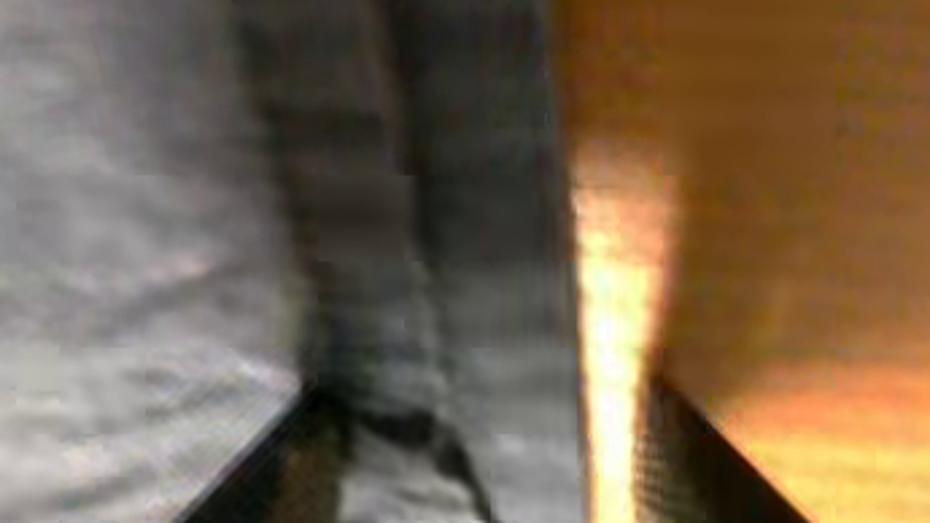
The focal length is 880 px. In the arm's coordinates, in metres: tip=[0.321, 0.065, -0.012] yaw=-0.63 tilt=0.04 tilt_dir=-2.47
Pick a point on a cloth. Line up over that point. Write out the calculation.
Cloth: pixel (413, 279)
Where the gripper would land: (481, 450)
Gap right in the picture ≈ -0.006 m
Gap up in the picture ≈ 0.024 m
Picture right, in the arm's axes = (cos(yaw), sin(yaw)) = (cos(-0.63), sin(-0.63)) = (0.808, -0.589)
Picture up, in the arm's axes = (-sin(yaw), cos(yaw)) = (0.589, 0.808)
Move = gap right · picture right + gap up · picture up = -0.006 · (0.808, -0.589) + 0.024 · (0.589, 0.808) = (0.009, 0.023) m
Target = tip + move = (0.321, 0.065) + (0.009, 0.023) = (0.330, 0.088) m
Length of the move = √(0.009² + 0.023²) = 0.025 m
Lined up before moving (within 0.02 m)? 0.025 ≥ 0.02, so no
